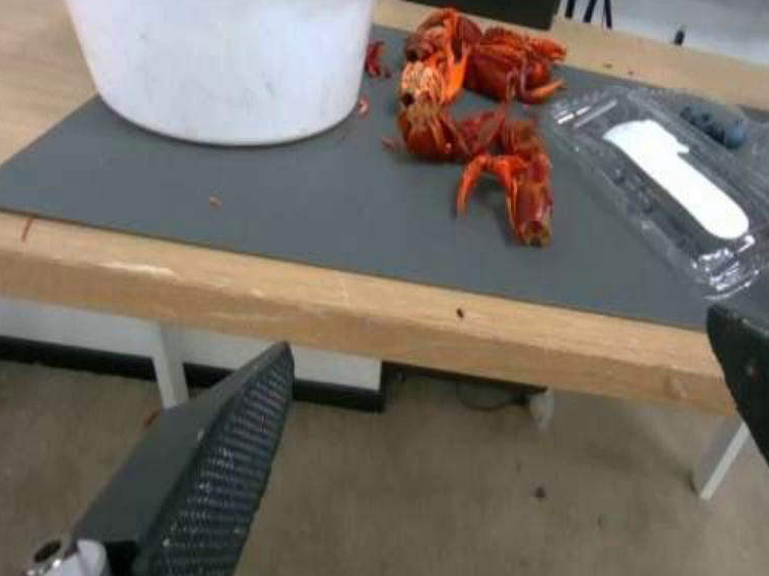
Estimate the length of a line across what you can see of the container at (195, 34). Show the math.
Physical size ≈ 18.2 cm
Edge pixels: (77, 34), (368, 34)
Size in the image = 368 − 77 = 291 px
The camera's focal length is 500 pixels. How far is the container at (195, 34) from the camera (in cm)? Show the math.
Depth = focal length × physical size / size in the image = 500 × 18.2 / 291 = 31.3 cm
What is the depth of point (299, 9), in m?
0.30
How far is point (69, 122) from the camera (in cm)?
31.3
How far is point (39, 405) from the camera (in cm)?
110.3
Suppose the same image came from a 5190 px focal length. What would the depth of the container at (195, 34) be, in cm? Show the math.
Depth = focal length × physical size / size in the image = 5190 × 18.2 / 291 = 324.6 cm
